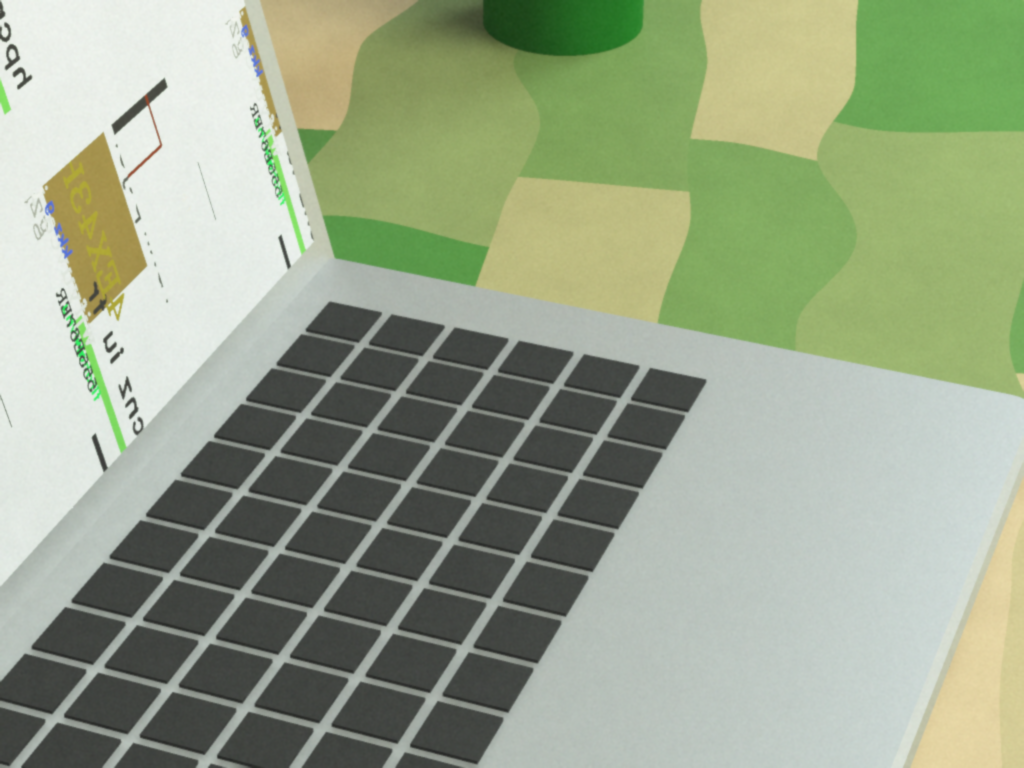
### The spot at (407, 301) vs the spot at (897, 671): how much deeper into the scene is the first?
0.138 m

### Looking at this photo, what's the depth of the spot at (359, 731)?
0.592 m

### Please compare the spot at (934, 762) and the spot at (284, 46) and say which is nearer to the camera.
the spot at (934, 762)

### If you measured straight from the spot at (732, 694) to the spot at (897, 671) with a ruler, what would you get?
0.040 m

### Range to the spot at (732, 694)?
0.605 m

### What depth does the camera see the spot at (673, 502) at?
0.669 m

